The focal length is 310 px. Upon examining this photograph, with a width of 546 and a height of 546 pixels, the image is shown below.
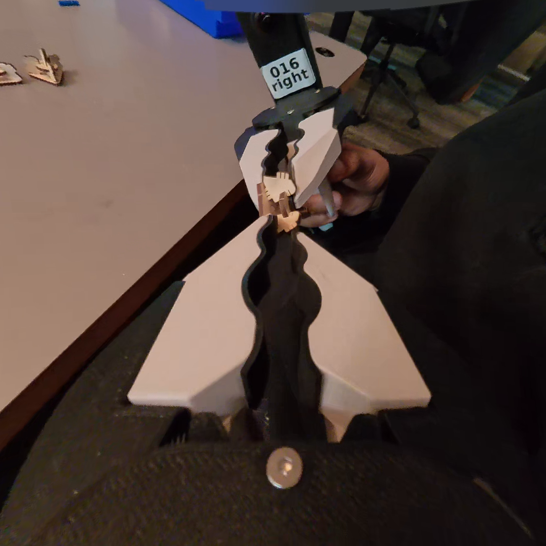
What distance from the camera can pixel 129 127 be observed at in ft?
0.96

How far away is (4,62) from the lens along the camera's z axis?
30.8 cm

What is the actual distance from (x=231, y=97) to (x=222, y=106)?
0.03 m

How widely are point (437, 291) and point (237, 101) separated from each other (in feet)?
1.02

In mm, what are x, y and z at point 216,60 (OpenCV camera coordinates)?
(-73, -284, 400)

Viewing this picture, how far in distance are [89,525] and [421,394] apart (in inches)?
2.41

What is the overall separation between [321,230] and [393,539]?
10.30 inches

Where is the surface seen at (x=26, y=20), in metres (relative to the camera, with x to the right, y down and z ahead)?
(-0.282, -0.294, 0.359)

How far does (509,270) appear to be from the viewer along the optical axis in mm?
150

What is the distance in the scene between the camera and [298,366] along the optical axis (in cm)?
21.7

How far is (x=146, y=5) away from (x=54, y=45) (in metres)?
0.19

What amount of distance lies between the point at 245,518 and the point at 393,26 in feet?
7.20

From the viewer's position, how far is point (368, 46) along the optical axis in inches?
75.91

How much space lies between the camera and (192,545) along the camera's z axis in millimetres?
45

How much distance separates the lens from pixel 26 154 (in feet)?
0.82

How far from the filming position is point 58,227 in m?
0.22

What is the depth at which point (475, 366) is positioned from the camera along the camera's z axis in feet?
0.49

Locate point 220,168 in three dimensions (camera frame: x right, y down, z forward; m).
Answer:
(-0.047, -0.099, 0.286)
